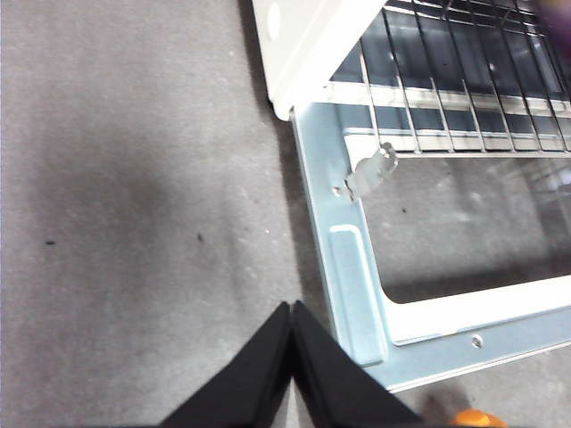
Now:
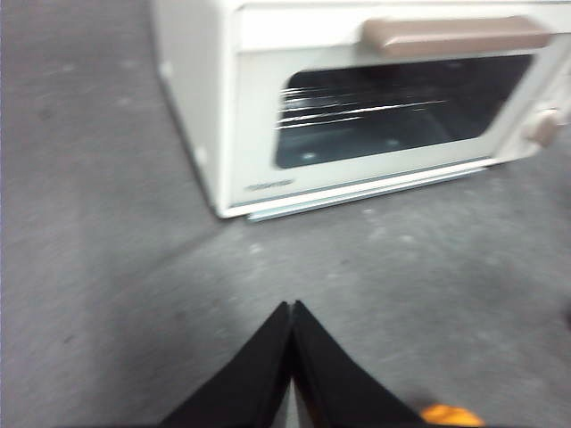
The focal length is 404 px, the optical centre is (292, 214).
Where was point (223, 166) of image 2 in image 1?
[311, 56]
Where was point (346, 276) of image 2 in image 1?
[403, 230]
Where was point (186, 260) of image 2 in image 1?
[219, 166]
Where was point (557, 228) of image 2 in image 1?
out of view
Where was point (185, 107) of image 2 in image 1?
out of view
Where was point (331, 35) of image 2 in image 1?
out of view
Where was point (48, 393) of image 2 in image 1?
[25, 310]
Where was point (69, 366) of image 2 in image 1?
[55, 279]
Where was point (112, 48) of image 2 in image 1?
out of view
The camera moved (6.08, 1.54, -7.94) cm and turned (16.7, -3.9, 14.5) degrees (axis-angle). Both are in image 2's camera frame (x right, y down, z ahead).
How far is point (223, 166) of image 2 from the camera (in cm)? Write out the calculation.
Match in image 1: (311, 56)
Lens distortion: small
With the camera's turn undone = (311, 56) rotated by (-16.7, 3.9, -14.5) degrees = (313, 177)
Parallax in x = 313 - 223 = 90 px
Pixels from centre = 313 - 292 = 21 px
Depth = (focal length × move right - pixels from centre × move ahead) / parallax = (404 × 6.08 - 21 × (-7.94)) / 90 = (2456.32 - (-166.74)) / 90 = 2623.06 / 90 = 29.1 cm
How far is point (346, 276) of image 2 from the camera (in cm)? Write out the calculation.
Match in image 1: (403, 230)
Lens distortion: small
With the camera's turn undone = (403, 230) rotated by (-16.7, 3.9, -14.5) degrees = (455, 318)
Parallax in x = 455 - 346 = 109 px
Pixels from centre = 455 - 292 = 163 px
Depth = (focal length × move right - pixels from centre × move ahead) / parallax = (404 × 6.08 - 163 × (-7.94)) / 109 = (2456.32 - (-1294.22)) / 109 = 3750.54 / 109 = 34.4 cm
